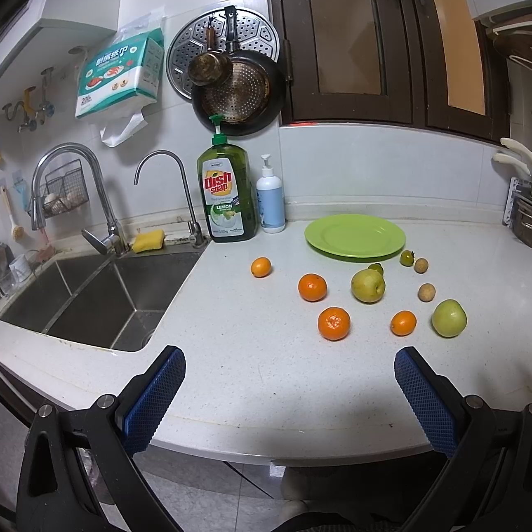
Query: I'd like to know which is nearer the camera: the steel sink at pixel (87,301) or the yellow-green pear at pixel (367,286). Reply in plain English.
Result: Of the two, the steel sink at pixel (87,301) and the yellow-green pear at pixel (367,286), the one nearest the camera is the yellow-green pear.
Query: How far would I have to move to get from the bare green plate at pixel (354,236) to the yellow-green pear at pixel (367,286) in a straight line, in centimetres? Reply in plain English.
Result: The straight-line distance between the bare green plate at pixel (354,236) and the yellow-green pear at pixel (367,286) is 23.1 centimetres.
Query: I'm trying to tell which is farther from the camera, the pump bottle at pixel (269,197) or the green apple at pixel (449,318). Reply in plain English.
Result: Comparing how far the pump bottle at pixel (269,197) and the green apple at pixel (449,318) are from the camera, the farther is the pump bottle.
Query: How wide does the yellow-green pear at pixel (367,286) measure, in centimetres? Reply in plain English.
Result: Side to side, the width of the yellow-green pear at pixel (367,286) is about 5.2 centimetres.
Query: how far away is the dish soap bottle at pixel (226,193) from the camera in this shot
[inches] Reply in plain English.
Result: The camera is separated from the dish soap bottle at pixel (226,193) by 20.3 inches.
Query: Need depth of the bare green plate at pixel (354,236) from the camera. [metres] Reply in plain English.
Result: The depth of the bare green plate at pixel (354,236) is 0.552 metres.
